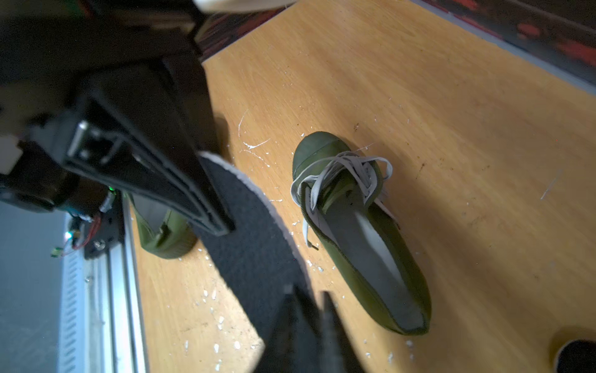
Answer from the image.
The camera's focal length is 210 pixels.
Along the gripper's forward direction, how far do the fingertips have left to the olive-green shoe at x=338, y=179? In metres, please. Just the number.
0.154
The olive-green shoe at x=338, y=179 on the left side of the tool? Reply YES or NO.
NO
